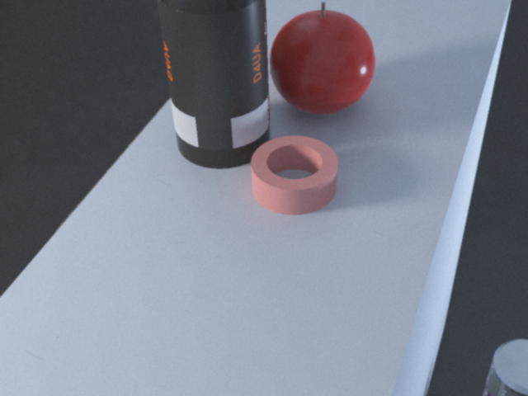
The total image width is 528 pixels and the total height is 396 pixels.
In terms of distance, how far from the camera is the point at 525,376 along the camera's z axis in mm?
697

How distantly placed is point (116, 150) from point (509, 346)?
27.70 inches

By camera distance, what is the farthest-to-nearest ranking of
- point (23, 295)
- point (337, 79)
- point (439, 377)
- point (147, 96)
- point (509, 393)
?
1. point (147, 96)
2. point (439, 377)
3. point (509, 393)
4. point (337, 79)
5. point (23, 295)

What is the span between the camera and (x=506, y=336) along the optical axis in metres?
0.884

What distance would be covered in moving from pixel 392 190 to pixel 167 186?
0.133 m

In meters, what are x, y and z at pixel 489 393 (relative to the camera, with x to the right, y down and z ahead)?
(0.225, 0.195, 0.731)

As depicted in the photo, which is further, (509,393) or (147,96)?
(147,96)

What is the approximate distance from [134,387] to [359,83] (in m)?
0.234

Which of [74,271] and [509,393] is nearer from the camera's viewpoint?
[74,271]

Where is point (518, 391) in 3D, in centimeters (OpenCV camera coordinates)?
(23.9, 18.2, 69.0)

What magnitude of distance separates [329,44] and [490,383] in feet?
1.427

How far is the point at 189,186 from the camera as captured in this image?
1.438ft

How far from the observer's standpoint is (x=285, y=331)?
355mm

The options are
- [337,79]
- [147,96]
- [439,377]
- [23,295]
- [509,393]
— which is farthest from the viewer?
[147,96]

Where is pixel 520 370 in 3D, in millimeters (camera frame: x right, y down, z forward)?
(247, 165, 703)

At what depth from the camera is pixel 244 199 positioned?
42.8 cm

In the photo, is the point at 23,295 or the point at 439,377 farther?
the point at 439,377

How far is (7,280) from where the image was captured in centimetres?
97.9

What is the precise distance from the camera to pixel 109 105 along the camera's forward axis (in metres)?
1.286

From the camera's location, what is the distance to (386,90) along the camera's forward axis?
509 millimetres

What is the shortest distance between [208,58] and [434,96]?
18.0cm

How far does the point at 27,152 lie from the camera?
1.191 meters

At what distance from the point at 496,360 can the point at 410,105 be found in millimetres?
336
